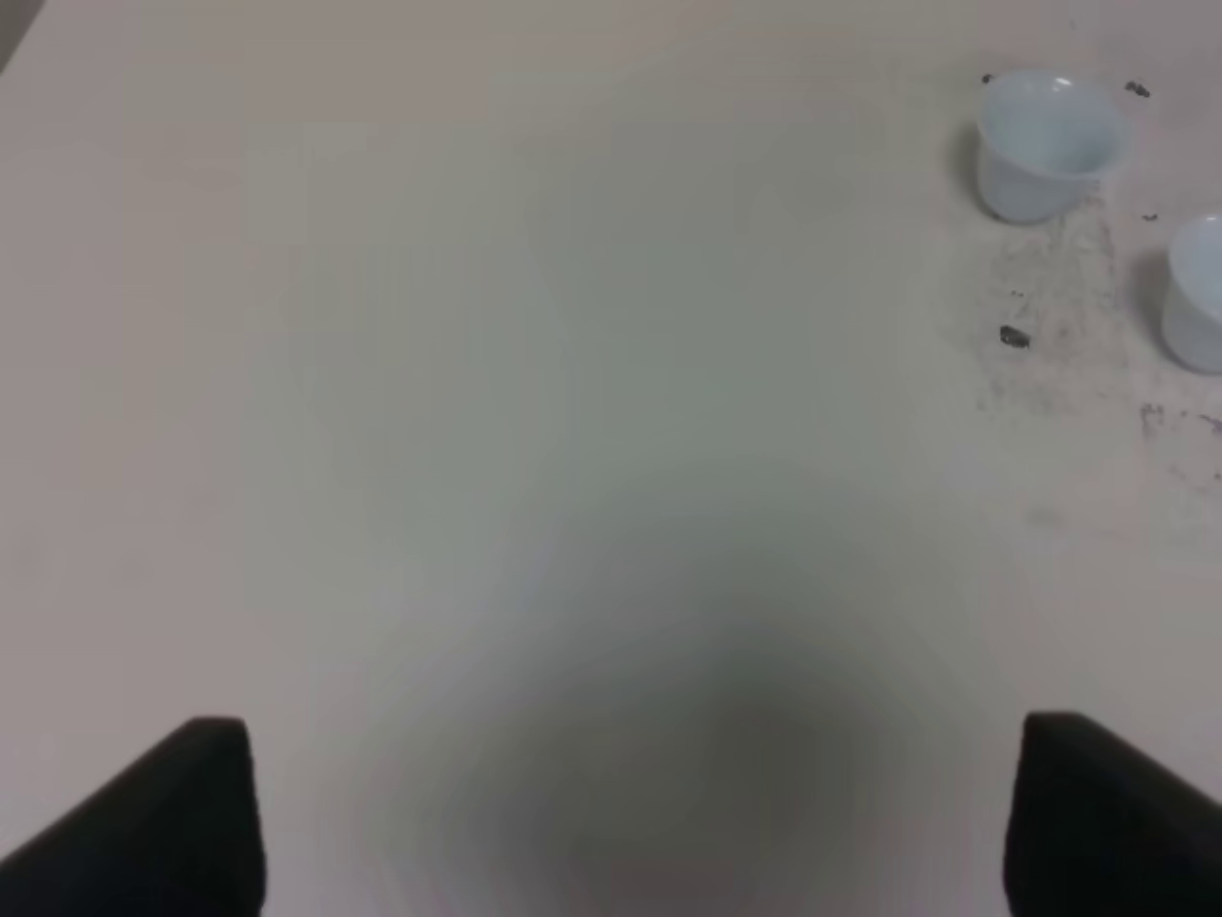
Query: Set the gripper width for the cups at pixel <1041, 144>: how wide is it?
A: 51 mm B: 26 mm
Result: A
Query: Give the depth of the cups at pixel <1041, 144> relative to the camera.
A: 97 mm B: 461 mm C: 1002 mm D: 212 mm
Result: B
